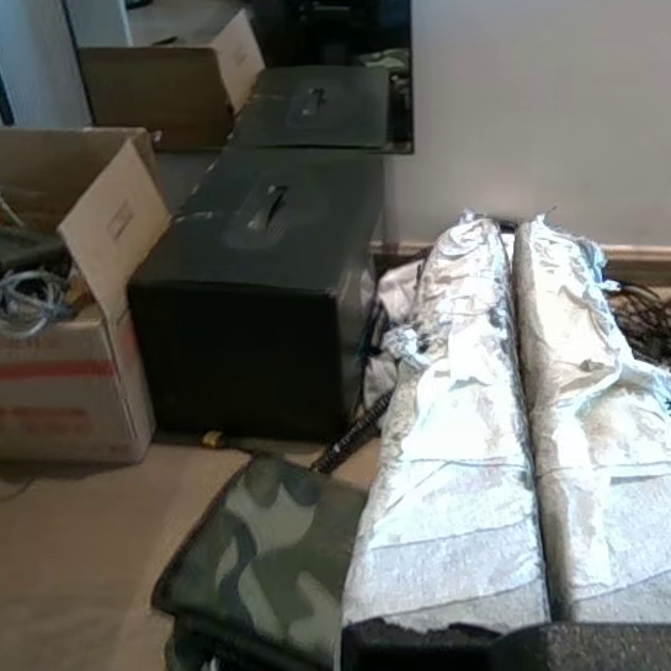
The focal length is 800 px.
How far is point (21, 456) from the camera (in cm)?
103.6
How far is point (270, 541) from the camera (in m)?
0.734
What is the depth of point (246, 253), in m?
0.989
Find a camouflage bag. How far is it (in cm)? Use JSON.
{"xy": [257, 569], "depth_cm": 70.9}
